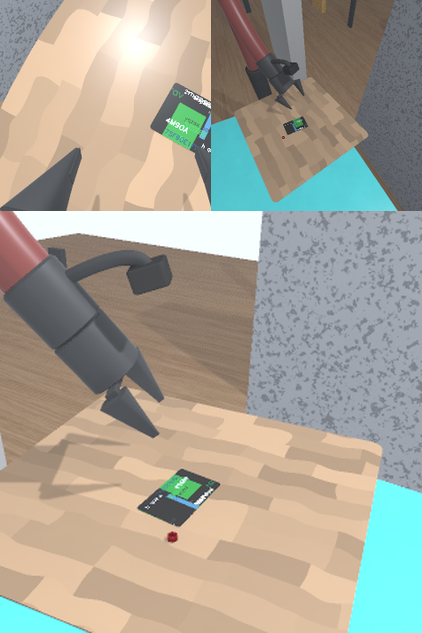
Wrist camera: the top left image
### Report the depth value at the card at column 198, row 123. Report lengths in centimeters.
19.7cm

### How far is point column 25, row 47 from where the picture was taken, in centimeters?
65.2cm

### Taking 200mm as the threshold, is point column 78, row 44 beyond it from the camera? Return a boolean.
True

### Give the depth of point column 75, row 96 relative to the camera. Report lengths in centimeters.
22.4cm

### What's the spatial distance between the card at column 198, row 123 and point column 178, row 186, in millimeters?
64mm

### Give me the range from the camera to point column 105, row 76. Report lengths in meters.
0.224m

